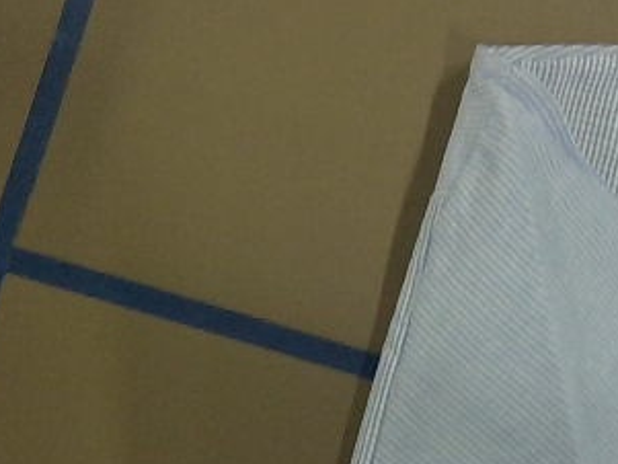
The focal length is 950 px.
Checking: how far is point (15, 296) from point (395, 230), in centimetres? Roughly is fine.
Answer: 14 cm
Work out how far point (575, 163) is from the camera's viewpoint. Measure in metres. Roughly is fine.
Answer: 0.37 m
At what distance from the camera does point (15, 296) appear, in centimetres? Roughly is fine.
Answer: 35 cm
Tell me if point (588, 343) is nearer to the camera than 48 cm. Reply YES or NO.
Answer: YES
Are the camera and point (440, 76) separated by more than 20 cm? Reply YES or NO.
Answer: YES
